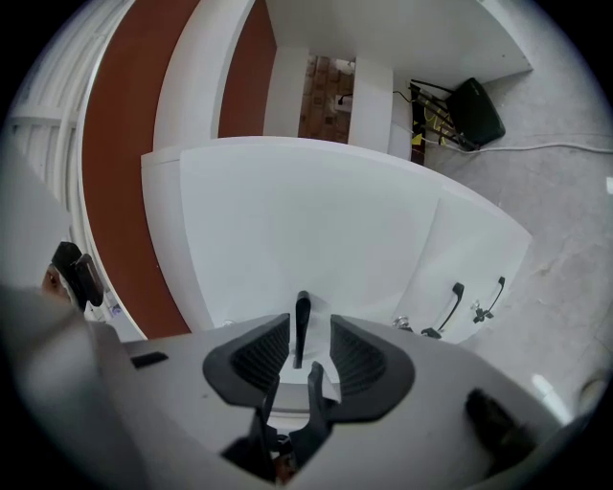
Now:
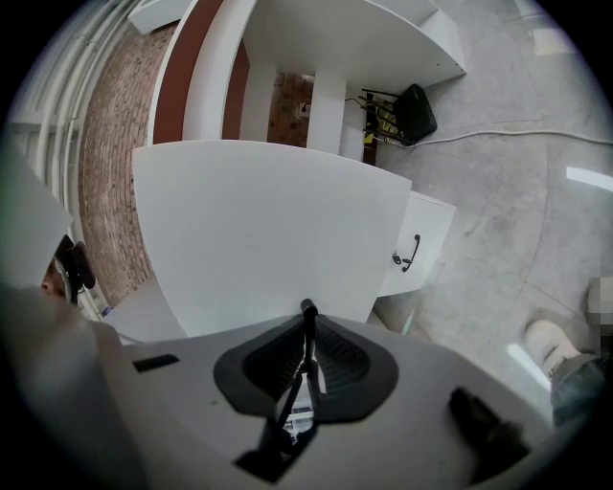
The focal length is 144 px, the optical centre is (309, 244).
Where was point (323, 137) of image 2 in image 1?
[367, 134]
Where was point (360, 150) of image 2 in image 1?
[407, 153]
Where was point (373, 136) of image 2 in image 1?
[421, 137]
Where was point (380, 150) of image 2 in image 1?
[430, 154]
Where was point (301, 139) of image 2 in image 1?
[338, 136]
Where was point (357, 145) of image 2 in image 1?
[404, 147]
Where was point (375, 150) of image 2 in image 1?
[424, 154]
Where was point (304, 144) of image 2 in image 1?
[340, 141]
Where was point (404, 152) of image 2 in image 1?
[464, 158]
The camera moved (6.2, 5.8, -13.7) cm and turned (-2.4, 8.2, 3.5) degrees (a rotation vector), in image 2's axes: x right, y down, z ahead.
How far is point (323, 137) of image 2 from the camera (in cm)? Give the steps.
Same point in image 1: (367, 134)
Lens distortion: too large to triangulate
Depth by eye ≈ 55.7 cm
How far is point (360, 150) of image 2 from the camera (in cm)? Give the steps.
Same point in image 1: (407, 153)
Lens distortion: too large to triangulate
Depth by eye ≈ 71.5 cm
